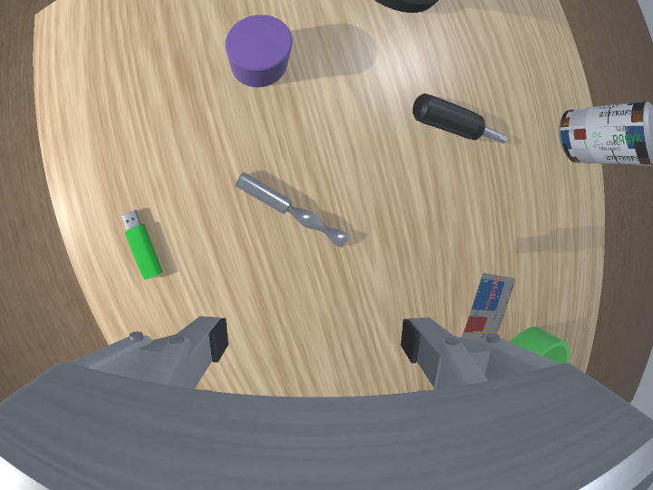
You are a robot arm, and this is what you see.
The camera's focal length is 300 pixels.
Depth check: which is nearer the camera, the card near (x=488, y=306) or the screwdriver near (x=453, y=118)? the screwdriver
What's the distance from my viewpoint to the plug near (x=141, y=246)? about 7.6 in
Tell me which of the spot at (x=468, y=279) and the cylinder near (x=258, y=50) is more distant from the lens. the spot at (x=468, y=279)
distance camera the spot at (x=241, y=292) about 8.9 in
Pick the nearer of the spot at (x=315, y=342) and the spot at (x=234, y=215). the spot at (x=234, y=215)
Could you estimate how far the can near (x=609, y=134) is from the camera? about 7.6 in
